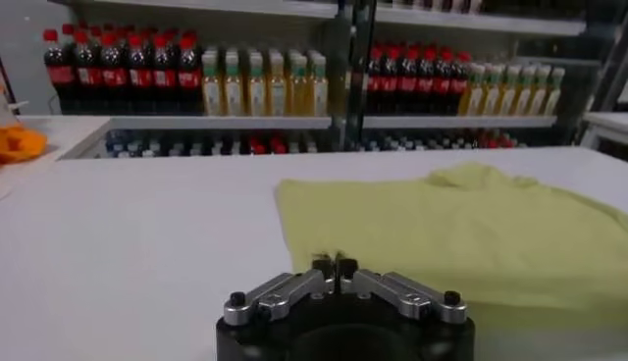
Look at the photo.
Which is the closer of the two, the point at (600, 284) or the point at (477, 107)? the point at (600, 284)
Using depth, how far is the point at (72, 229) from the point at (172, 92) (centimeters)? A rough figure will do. 73 centimeters
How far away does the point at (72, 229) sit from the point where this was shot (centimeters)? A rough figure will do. 39 centimeters
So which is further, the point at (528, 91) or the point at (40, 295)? the point at (528, 91)
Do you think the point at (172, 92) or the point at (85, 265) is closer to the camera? the point at (85, 265)
